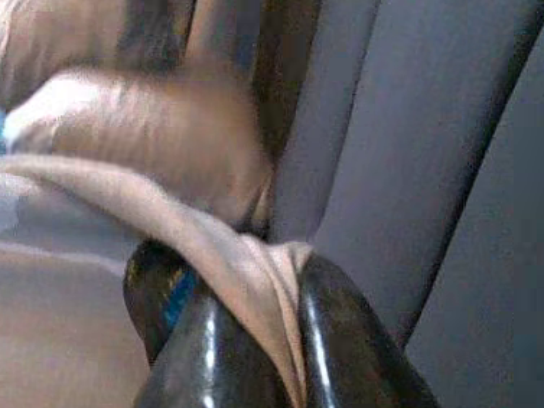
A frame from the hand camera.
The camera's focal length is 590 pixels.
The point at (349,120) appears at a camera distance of 55.8 cm.
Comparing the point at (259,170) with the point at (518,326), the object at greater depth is the point at (259,170).
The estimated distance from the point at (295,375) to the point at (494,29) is 30.9 cm.
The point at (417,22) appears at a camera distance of 42.7 cm.
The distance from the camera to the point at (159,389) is 6.1 cm.
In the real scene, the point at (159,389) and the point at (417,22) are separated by 41.2 cm, point to point.
